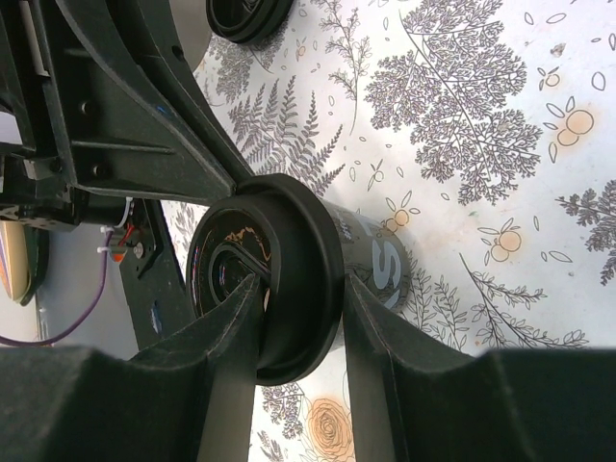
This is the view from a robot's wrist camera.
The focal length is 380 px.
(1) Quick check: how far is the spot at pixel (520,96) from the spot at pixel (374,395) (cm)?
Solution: Around 17.1 cm.
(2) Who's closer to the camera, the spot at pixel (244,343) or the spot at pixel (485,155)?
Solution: The spot at pixel (244,343).
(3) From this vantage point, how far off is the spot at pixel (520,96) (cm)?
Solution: Around 18.4 cm.
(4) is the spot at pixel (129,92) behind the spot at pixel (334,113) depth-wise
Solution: No.
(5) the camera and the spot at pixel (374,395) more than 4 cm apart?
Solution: Yes.
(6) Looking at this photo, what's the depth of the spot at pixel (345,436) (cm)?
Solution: Around 24.0 cm.
